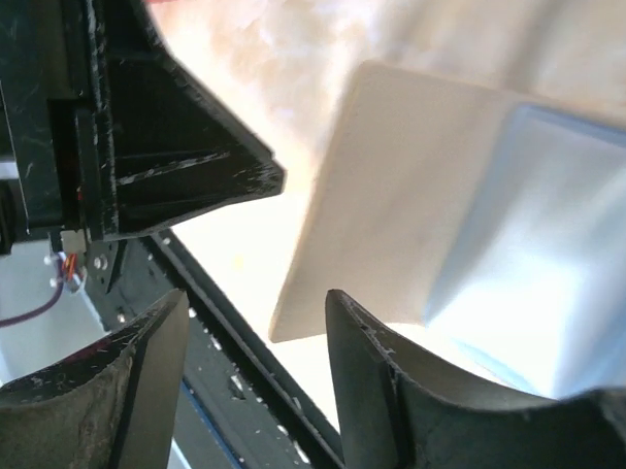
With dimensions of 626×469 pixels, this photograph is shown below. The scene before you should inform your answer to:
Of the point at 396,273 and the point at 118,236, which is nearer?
the point at 118,236

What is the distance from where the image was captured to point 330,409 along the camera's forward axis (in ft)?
0.828

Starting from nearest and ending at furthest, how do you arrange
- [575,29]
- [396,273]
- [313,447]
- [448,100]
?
[575,29] < [448,100] < [396,273] < [313,447]

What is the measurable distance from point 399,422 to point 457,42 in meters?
0.159

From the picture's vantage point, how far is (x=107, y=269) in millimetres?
393

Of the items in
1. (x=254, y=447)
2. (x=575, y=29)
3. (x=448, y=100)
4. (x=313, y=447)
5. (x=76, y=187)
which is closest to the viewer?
(x=76, y=187)

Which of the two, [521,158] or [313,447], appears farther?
[313,447]

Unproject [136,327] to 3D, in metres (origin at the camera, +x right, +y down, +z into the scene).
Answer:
(-0.042, 0.022, 0.103)

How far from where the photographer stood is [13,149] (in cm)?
11.5

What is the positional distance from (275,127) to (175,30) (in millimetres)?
116

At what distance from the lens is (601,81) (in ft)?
0.512

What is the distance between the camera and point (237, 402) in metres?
0.305

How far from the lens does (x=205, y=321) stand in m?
0.318

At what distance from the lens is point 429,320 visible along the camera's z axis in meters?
0.207

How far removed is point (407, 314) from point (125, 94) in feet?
0.502

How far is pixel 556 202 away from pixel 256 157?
0.113 m

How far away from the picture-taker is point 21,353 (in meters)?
0.617

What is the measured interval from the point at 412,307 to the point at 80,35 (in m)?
0.170

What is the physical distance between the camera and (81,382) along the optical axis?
0.069 meters

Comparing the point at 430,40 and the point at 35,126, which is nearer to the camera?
the point at 35,126

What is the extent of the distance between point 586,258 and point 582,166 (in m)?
0.032

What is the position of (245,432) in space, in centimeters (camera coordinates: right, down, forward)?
(-4.7, 13.7, 30.4)

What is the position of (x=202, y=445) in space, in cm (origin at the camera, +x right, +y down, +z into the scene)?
(-8.4, 16.2, 33.2)
